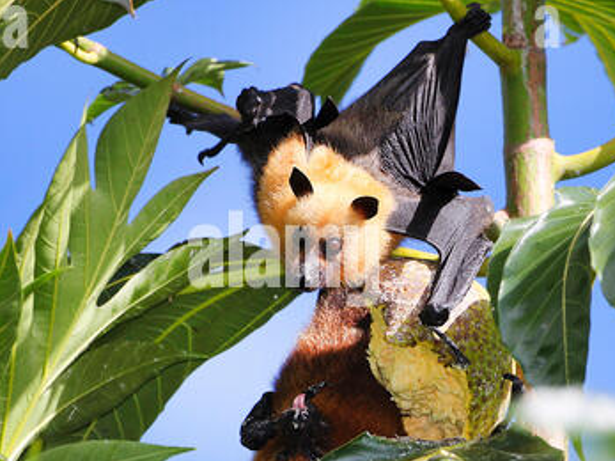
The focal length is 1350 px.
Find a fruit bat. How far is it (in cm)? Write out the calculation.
Pixel: (371, 160)
Opposite edges: (172, 107), (488, 199)
Span in pixels = √((488 - 172)² + (199 - 107)²) = 329 px
Physical span ≈ 19.3 cm
Depth = focal length · physical span / span in pixels = 1350 · 19.3 / 329 = 79.2 cm
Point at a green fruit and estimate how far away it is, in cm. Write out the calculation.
Pixel: (433, 360)
Opposite edges: (385, 263), (481, 437)
Span in pixels = √((481 - 385)² + (437 - 263)²) = 199 px
Physical span ≈ 10.7 cm
Depth = focal length · physical span / span in pixels = 1350 · 10.7 / 199 = 72.6 cm
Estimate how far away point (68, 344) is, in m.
0.697
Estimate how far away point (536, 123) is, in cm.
79.3
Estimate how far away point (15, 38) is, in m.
0.706
